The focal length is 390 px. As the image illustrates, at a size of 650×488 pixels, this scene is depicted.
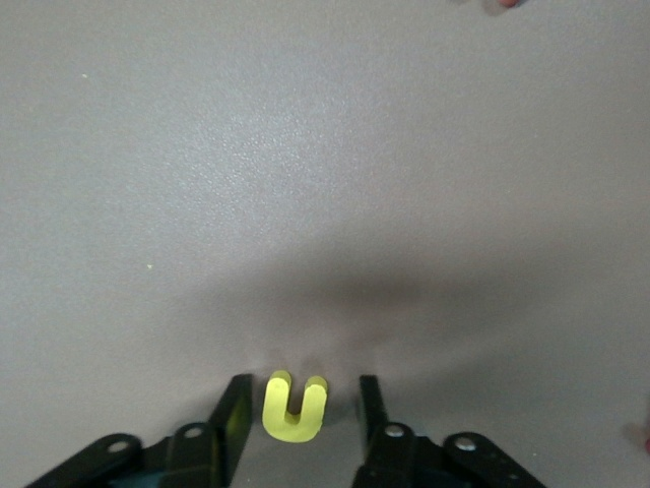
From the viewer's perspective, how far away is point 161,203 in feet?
0.49

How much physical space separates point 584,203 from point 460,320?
6.5 cm

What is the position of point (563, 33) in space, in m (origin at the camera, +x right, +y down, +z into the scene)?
(0.088, -0.081, 0.146)

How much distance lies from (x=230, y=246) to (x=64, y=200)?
0.07 m

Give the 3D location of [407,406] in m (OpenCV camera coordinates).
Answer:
(0.031, 0.062, 0.155)

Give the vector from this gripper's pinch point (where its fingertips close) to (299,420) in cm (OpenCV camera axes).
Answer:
(-0.1, 0.3, -1.5)

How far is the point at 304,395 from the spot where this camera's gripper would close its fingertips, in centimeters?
1.6

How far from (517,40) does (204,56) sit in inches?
4.64

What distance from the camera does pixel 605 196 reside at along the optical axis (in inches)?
5.91

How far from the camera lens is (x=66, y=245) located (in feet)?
0.50

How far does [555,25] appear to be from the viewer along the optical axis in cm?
14.6

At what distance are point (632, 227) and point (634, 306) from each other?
0.03m

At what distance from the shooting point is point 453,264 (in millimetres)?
152

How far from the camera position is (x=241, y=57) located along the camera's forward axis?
0.15 m

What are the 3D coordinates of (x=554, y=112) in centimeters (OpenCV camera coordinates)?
(8.6, -5.2, 14.8)

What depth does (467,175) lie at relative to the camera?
150 millimetres

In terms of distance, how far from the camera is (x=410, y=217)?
151 mm

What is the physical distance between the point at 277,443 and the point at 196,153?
11.8cm

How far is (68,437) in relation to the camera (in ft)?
0.51

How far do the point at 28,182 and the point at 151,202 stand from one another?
4.8cm

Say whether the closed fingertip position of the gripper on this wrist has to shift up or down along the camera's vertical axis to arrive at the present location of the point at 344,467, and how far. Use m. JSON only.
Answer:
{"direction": "down", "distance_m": 0.025}

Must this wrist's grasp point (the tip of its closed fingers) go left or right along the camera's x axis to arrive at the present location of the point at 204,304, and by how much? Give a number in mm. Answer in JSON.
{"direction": "left", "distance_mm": 38}
